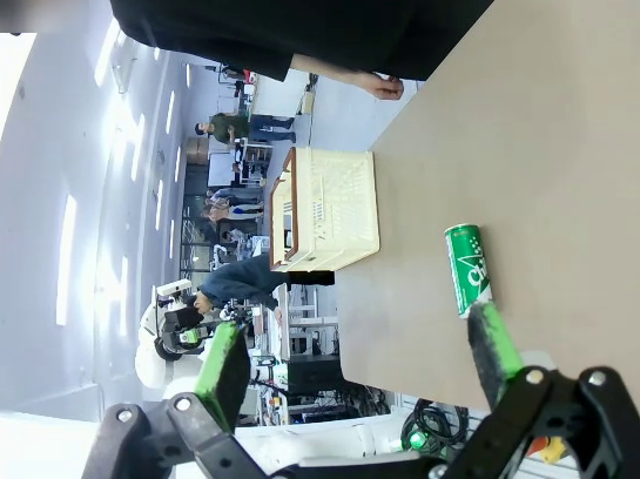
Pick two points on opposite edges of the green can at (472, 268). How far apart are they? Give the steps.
Real size: about 4.7 cm
Opposite edges: (452, 272), (485, 267)
Apparent size = sqrt((485 - 452)^2 + (272 - 267)^2) = 33 px
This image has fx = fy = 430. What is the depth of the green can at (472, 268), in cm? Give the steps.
Depth = focal length * real size / apparent size = 430 * 4.7 / 33 = 61.2 cm
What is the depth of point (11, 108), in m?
2.133
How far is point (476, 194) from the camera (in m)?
0.633
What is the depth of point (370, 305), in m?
1.031
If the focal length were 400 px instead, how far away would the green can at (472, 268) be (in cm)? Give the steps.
Depth = focal length * real size / apparent size = 400 * 4.7 / 33 = 57.0 cm
